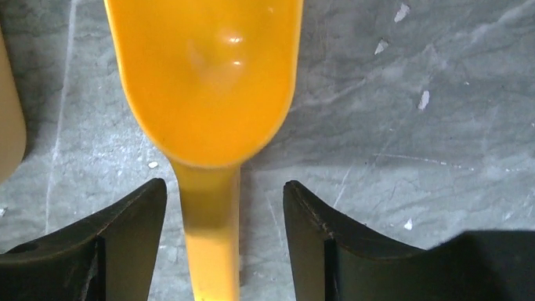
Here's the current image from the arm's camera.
the orange scoop at x=205, y=12 distance from fingertips = 72 mm
